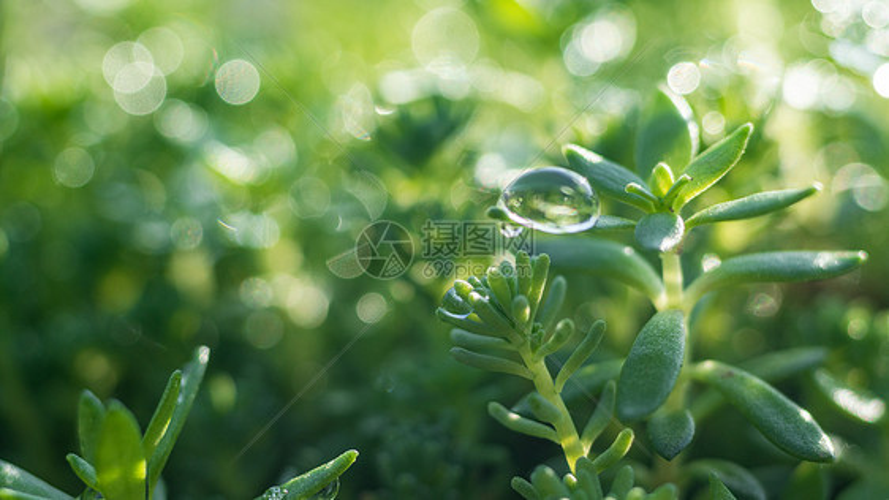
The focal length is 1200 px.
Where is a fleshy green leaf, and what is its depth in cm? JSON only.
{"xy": [775, 269], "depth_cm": 7.5}
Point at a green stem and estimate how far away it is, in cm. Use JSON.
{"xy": [559, 404], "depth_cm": 7.1}
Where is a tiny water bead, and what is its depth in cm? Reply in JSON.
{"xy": [551, 201], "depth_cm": 7.7}
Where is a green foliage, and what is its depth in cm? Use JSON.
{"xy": [652, 366], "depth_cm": 6.9}
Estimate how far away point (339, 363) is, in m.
0.112
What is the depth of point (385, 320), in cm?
10.9
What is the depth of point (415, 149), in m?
0.100
